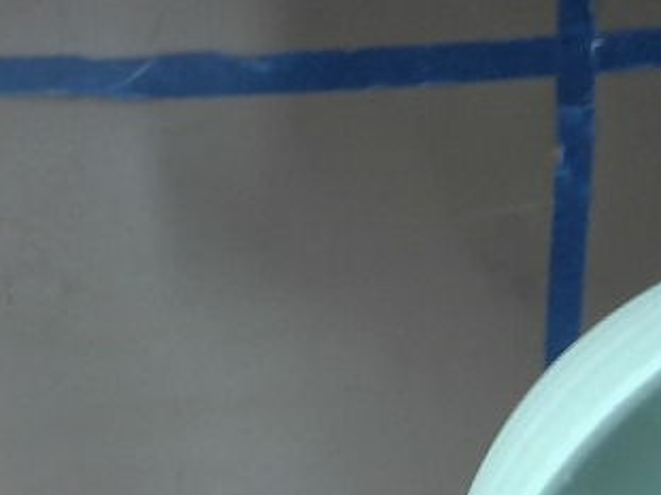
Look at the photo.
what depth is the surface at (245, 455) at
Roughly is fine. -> 27 centimeters
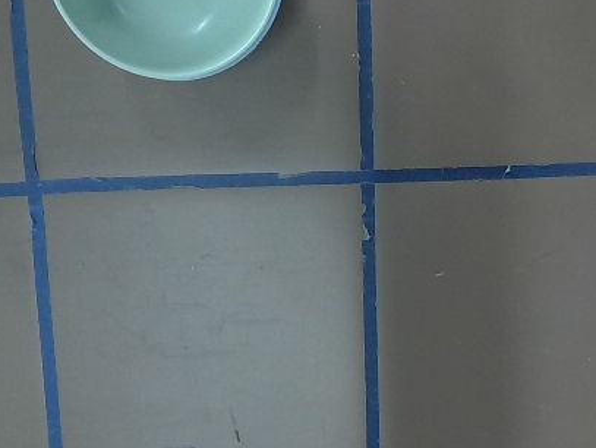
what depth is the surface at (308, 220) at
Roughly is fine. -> 50 centimeters
